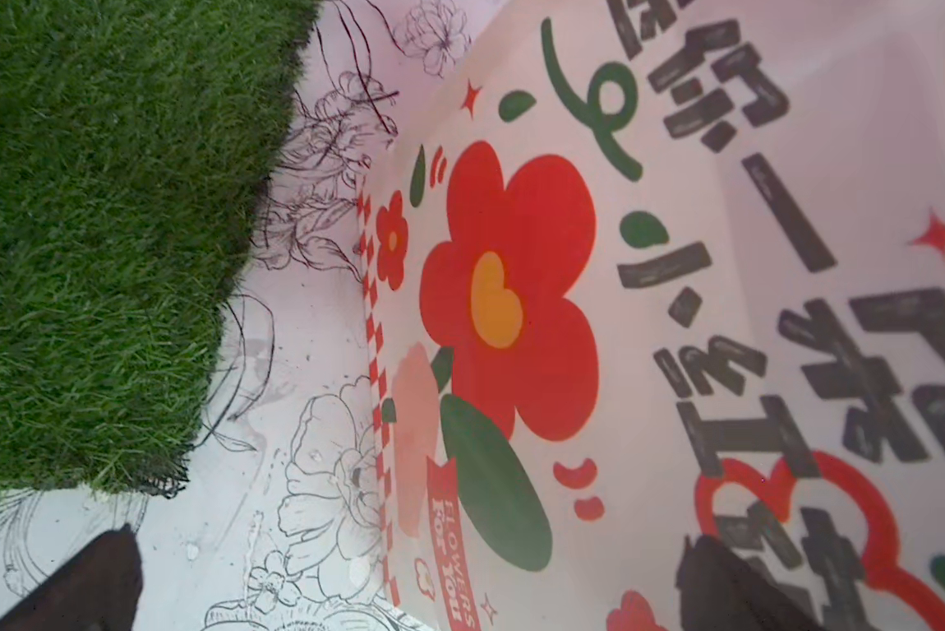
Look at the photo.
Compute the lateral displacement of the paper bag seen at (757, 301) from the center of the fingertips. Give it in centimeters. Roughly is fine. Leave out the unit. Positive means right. 7
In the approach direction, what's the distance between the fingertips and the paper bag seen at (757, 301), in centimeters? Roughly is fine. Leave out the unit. 3
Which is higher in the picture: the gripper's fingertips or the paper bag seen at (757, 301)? the paper bag seen at (757, 301)
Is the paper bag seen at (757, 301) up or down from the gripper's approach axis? up
